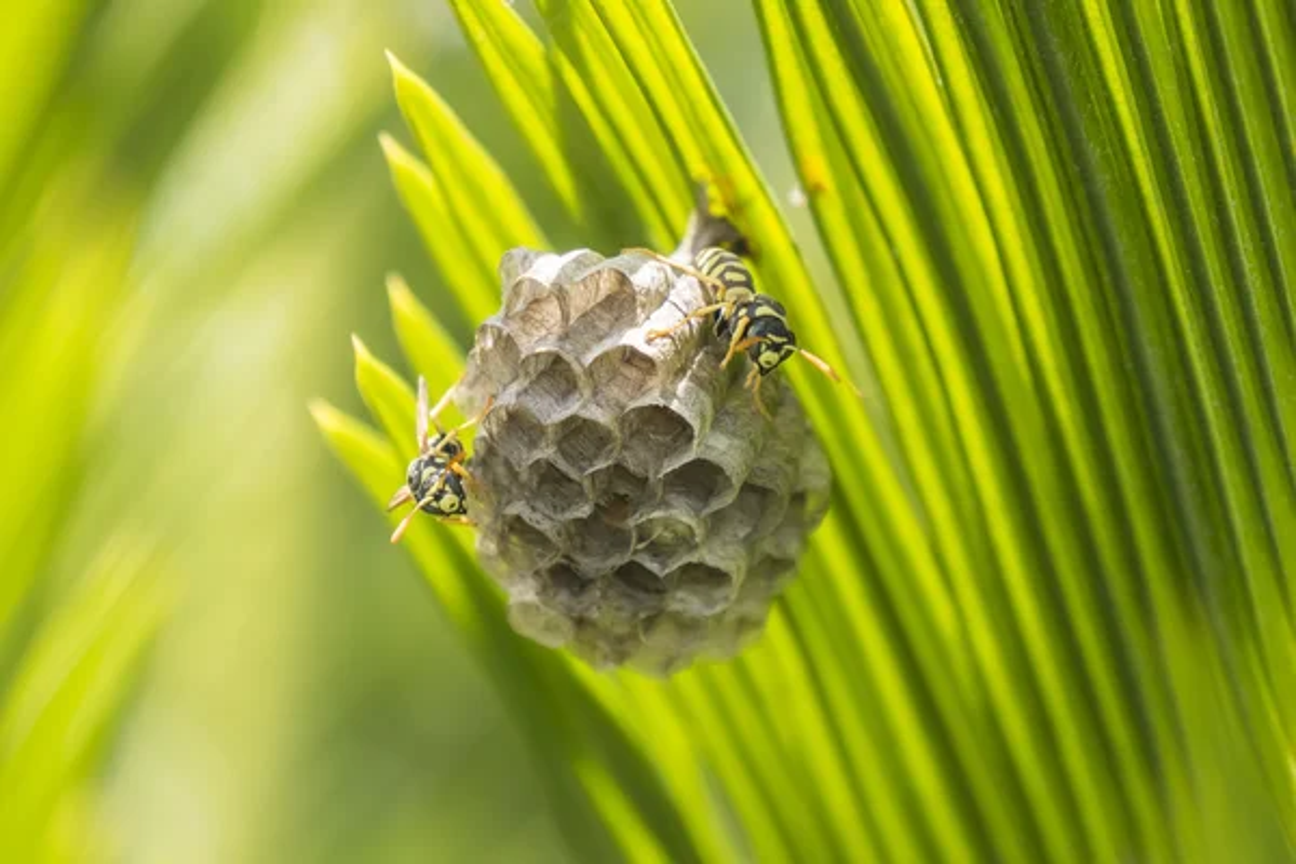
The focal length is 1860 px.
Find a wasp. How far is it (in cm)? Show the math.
Position in the image: (741, 316)
Endpoints: (649, 249), (856, 392)
Span in pixels = sqrt((856 - 649)^2 + (392 - 249)^2) = 252 px
True span: about 1.9 cm
Distance from the camera = focal length * true span / span in pixels = 1860 * 1.9 / 252 = 14.0 cm
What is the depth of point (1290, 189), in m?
0.12
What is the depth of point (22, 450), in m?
0.15
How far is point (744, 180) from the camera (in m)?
0.14
